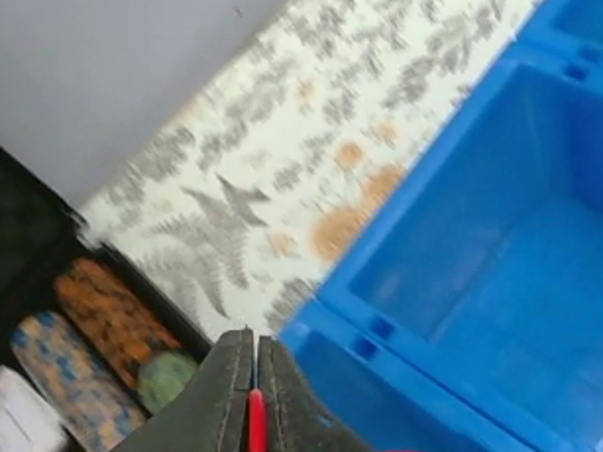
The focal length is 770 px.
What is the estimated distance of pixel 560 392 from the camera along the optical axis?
0.39 meters

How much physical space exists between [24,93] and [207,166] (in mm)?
133

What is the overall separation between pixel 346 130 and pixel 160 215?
0.472 feet

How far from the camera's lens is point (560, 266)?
41.8cm

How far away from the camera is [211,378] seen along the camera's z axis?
0.374 feet

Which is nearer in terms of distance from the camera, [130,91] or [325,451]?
[325,451]

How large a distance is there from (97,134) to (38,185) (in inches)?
3.55

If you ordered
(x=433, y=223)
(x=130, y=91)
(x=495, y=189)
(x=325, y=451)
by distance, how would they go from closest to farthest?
1. (x=325, y=451)
2. (x=433, y=223)
3. (x=495, y=189)
4. (x=130, y=91)

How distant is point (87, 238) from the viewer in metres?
0.51

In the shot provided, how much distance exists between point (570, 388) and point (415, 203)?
131mm

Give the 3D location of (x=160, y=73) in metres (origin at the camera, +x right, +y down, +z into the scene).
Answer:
(-0.106, -0.113, 0.575)

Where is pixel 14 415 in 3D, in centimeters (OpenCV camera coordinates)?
(-18.1, 11.9, 47.1)

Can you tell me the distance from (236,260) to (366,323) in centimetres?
19.3

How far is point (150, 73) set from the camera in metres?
0.57

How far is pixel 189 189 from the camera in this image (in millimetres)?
545

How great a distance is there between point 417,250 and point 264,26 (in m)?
0.30

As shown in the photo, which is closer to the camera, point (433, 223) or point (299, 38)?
point (433, 223)

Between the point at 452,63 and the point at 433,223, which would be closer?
the point at 433,223

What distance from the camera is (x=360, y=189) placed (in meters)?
0.49

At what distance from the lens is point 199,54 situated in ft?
1.93

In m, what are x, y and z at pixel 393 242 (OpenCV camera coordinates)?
(0.041, 0.008, 0.345)

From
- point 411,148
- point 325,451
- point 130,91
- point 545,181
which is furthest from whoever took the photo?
point 130,91

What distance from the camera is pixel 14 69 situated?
0.50 metres
